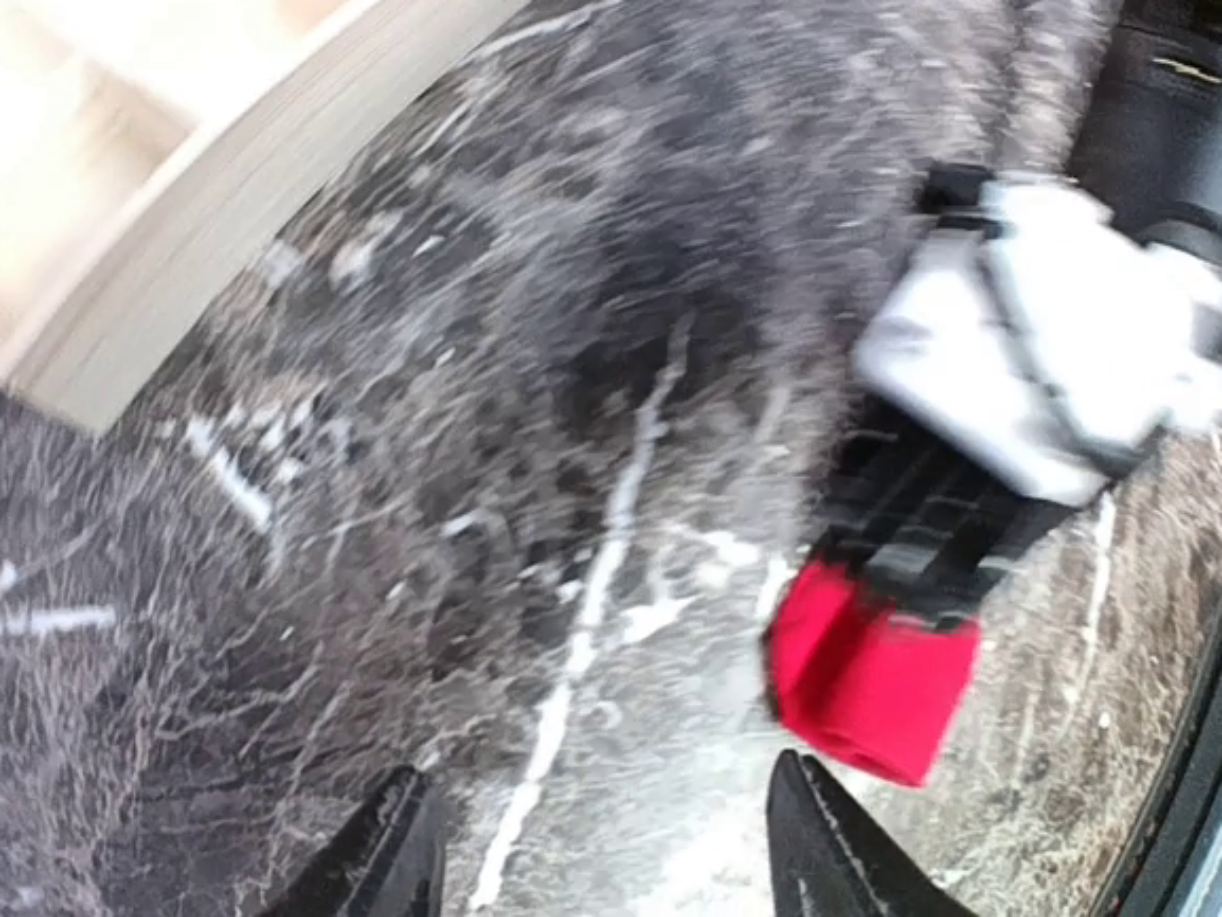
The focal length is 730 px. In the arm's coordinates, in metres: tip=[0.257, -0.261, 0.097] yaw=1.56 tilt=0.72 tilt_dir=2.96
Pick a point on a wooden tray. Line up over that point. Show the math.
Wooden tray: pixel (153, 185)
Spot straight below the gripper: (553, 715)
Gap right in the picture ≈ -0.099 m
Gap up in the picture ≈ 0.117 m
Picture right, in the arm's axes = (cos(yaw), sin(yaw)) = (cos(1.56), sin(1.56)) = (0.011, 1.000)
Picture up, in the arm's axes = (-sin(yaw), cos(yaw)) = (-1.000, 0.011)
Move = gap right × picture right + gap up × picture up = -0.099 × (0.011, 1.000) + 0.117 × (-1.000, 0.011) = (-0.118, -0.098) m
Target = tip + move = (0.257, -0.261) + (-0.118, -0.098) = (0.139, -0.359) m
Distance to move = √((-0.118)² + (-0.098)²) = 0.153 m
Already lined up (within 0.02 m)? 0.153 ≥ 0.02, so no
